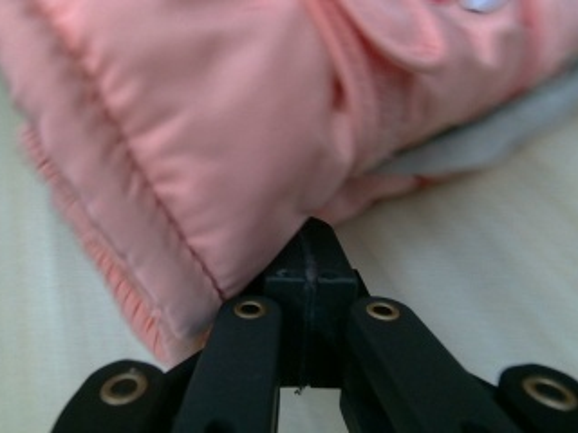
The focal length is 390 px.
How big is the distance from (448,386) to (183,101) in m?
0.06

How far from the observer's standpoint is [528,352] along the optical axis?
0.12 m

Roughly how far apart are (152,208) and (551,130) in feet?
0.49

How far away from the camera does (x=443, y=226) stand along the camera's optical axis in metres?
0.14

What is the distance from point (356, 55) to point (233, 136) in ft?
0.11

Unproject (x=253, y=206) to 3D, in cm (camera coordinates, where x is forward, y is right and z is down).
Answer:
(7.9, -0.7, -0.2)

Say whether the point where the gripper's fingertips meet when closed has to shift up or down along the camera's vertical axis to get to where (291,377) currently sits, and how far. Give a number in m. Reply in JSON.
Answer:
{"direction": "down", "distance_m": 0.026}

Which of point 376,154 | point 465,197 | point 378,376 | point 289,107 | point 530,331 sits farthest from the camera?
point 465,197

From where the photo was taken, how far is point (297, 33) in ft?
0.26

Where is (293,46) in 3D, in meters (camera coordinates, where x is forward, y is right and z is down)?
(0.079, 0.001, -0.034)

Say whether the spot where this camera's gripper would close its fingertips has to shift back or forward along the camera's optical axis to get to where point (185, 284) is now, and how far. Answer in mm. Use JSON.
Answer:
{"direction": "back", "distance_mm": 35}

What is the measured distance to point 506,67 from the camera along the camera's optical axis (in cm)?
11.2

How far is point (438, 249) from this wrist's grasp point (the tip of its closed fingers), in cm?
5.6

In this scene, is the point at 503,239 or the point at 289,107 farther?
the point at 503,239

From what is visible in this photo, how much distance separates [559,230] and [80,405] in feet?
0.48

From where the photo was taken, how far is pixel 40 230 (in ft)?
0.50

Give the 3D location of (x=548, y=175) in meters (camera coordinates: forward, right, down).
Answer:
(0.146, 0.090, -0.014)

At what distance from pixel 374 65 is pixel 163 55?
0.05m

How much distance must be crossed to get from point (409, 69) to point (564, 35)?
67 mm

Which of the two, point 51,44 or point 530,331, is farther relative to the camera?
point 530,331

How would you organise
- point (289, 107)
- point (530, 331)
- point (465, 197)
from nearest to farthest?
point (289, 107) < point (530, 331) < point (465, 197)

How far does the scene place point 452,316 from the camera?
12.6 cm

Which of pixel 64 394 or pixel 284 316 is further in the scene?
pixel 64 394

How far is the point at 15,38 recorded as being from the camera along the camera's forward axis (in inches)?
2.72

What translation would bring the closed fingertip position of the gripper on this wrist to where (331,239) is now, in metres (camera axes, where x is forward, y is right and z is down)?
(-0.021, 0.011, -0.001)

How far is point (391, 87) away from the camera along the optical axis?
3.64 inches

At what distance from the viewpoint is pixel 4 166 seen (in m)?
0.17
